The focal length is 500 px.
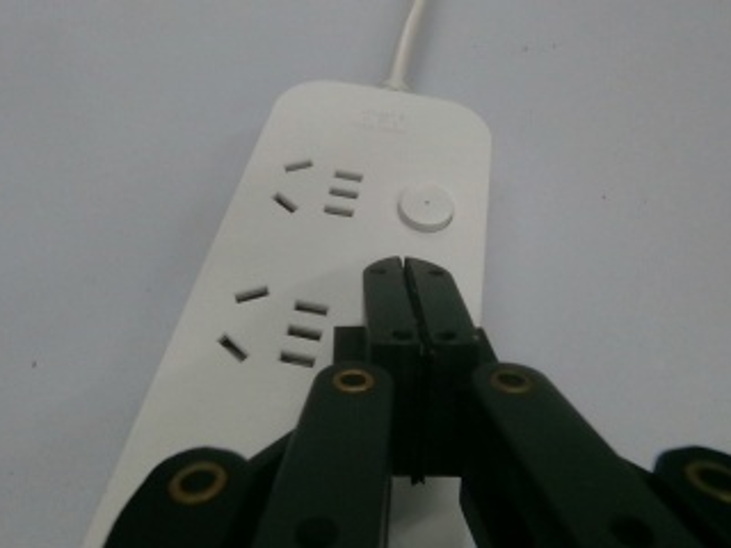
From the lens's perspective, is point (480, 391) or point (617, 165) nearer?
point (480, 391)

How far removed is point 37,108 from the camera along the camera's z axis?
0.619 ft

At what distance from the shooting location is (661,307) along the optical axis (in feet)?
0.52

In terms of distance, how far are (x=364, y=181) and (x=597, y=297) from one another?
83mm

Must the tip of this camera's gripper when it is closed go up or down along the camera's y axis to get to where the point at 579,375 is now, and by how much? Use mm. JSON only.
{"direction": "down", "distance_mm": 22}

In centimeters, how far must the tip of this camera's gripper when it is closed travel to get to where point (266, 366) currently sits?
3.1

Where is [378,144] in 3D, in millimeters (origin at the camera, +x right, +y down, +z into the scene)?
(3, -38, 145)

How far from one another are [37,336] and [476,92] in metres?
0.18

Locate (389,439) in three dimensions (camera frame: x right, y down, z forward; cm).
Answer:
(0.3, 2.0, 6.1)

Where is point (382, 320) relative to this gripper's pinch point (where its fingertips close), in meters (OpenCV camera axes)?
(-0.004, 0.000, -0.030)

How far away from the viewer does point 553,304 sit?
6.13 inches

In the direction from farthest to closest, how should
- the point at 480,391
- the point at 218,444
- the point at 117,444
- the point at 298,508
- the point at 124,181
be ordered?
the point at 124,181 → the point at 117,444 → the point at 218,444 → the point at 480,391 → the point at 298,508

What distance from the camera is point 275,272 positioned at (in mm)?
119

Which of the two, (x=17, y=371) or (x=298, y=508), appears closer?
(x=298, y=508)

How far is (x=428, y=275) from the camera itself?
97mm

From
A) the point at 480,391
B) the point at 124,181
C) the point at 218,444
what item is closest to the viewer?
the point at 480,391

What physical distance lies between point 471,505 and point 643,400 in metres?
0.09

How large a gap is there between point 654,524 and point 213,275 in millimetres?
98

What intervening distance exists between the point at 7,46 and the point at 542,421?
0.840 feet

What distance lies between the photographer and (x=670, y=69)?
22.6cm

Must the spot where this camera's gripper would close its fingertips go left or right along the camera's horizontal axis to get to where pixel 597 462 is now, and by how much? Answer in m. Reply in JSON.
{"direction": "right", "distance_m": 0.020}

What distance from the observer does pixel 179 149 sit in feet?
0.59

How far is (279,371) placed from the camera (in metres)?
0.11

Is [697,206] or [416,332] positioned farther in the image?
[697,206]

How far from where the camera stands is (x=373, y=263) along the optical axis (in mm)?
120

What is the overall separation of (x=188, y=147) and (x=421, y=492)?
149 mm

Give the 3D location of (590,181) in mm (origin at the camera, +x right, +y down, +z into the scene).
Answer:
(83, -34, 185)
